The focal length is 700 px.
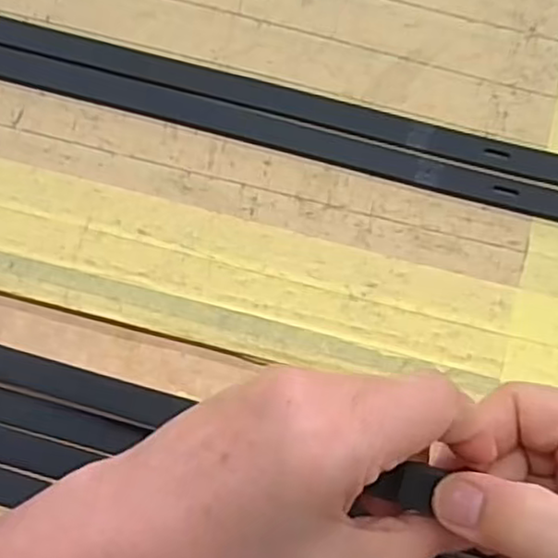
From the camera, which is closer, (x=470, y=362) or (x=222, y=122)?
(x=470, y=362)

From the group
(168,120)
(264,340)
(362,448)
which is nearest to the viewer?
(362,448)

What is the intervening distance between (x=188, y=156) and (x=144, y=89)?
0.046 meters

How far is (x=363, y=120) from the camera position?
1.195 feet

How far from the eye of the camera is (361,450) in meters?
0.201

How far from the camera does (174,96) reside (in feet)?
1.195

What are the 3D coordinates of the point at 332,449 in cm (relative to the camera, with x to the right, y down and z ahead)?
(1.5, 4.9, 20.0)

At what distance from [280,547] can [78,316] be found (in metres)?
0.167

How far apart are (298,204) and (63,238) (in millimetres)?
115

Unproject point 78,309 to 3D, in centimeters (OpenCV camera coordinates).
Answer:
(-9.4, 1.4, 32.3)

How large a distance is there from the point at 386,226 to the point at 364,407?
154 mm

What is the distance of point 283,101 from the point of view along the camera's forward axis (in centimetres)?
36.7

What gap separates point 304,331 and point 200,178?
92 mm

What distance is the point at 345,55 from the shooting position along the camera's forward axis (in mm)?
376

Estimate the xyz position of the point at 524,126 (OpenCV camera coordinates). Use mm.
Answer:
(125, -77, 369)

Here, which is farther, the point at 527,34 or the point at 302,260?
the point at 527,34

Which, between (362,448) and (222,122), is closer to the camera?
(362,448)

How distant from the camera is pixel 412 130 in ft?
1.188

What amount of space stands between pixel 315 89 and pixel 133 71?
9.4cm

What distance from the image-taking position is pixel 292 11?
382 millimetres

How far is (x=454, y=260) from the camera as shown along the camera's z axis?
34.4cm

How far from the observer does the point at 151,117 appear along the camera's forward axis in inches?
14.10

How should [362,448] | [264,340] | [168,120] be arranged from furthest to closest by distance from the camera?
[168,120] → [264,340] → [362,448]
